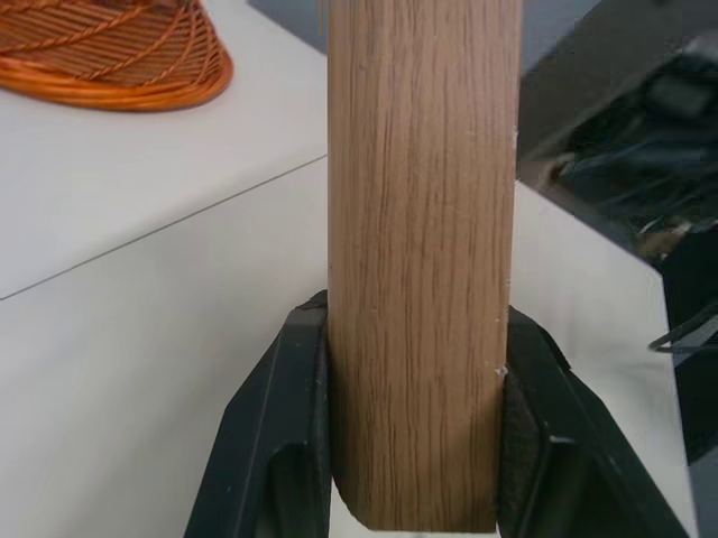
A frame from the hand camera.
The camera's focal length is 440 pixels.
Check which of point 169,111 and point 486,397 is farther from the camera.
Options: point 486,397 | point 169,111
point 169,111
Which object lies further away from the lens, point 342,186 or point 101,98?
Options: point 342,186 | point 101,98
point 101,98
How far is point 457,76 from point 484,510?
Options: 13.8 centimetres | 9.8 centimetres | 6.9 centimetres | 19.4 centimetres
6.9 centimetres
How far is point 457,76 from me, looking through this camera?
Options: 3.8 centimetres | 6.7 centimetres | 11.9 centimetres
6.7 centimetres
Work out how far point 484,510 is from the camera's viewpoint.
Options: 4.1 centimetres | 7.1 centimetres | 2.4 centimetres | 1.3 centimetres
7.1 centimetres
Not the pixel distance, the real one: how far is point 169,111 from point 101,98?
Options: 3.8 centimetres | 2.3 centimetres | 6.1 centimetres | 9.9 centimetres
6.1 centimetres
Tell me how far into the scene point 386,387 sits, measured from the camera.
Options: 13.1 centimetres | 45.1 centimetres | 7.1 centimetres | 24.3 centimetres
7.1 centimetres
